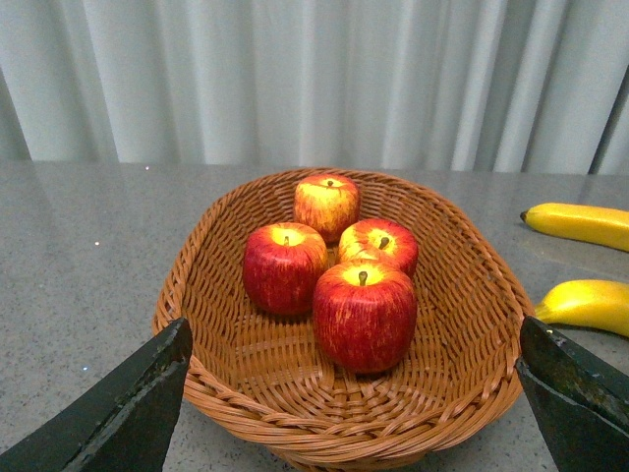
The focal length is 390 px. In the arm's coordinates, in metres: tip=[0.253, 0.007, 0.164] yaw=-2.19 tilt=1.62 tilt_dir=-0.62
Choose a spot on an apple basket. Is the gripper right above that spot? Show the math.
Apple basket: pixel (260, 379)
Spot straight below the gripper: below the picture
Error right in the picture ~ -0.041 m
Error up in the picture ~ 0.109 m
Picture right, in the arm's axes = (cos(yaw), sin(yaw)) = (cos(-2.19), sin(-2.19)) = (-0.580, -0.814)
Picture up, in the arm's axes = (-sin(yaw), cos(yaw)) = (0.814, -0.580)
Move = error right * picture right + error up * picture up = -0.041 * (-0.580, -0.814) + 0.109 * (0.814, -0.580) = (0.113, -0.030) m
Goal = tip + move = (0.253, 0.007) + (0.113, -0.030) = (0.366, -0.023) m
Length of the move = sqrt(0.113**2 + (-0.030)**2) = 0.117 m
Lined up (within 0.02 m)? 0.117 >= 0.02, so no
